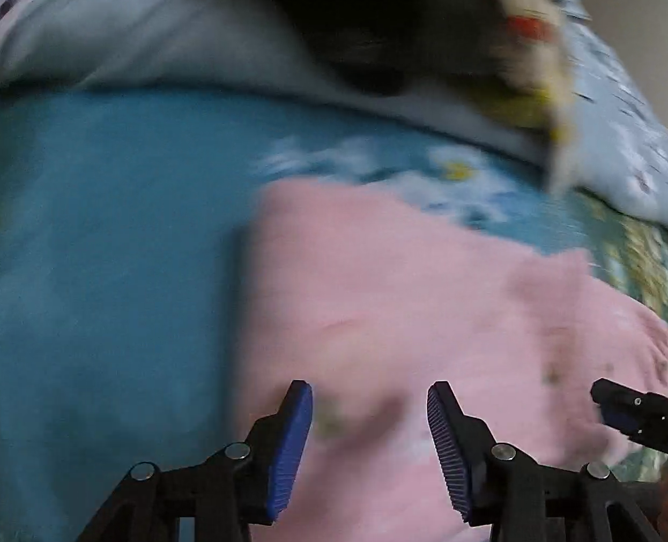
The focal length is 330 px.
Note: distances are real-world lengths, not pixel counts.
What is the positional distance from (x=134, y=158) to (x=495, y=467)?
24.6 cm

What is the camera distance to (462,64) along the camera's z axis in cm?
19.8

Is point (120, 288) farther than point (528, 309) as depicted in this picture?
No

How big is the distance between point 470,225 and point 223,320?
0.216 meters

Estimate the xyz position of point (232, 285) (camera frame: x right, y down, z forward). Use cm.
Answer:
(-5.8, 0.8, 18.1)

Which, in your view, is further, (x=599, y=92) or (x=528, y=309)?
(x=599, y=92)

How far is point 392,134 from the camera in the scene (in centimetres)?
26.1

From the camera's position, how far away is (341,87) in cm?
22.9

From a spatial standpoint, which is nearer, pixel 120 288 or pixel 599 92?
pixel 120 288

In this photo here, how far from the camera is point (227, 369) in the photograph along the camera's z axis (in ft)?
0.547

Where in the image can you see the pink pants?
(414,326)

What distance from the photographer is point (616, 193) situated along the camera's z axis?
0.364 meters

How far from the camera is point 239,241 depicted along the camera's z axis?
19.1cm

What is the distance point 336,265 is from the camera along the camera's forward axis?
0.179 meters

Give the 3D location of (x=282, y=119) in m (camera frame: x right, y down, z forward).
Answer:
(-0.040, -0.114, 0.228)

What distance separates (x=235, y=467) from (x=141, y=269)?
0.136 m

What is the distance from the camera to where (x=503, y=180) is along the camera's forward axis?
30.2 cm

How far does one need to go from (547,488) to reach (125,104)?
305 millimetres
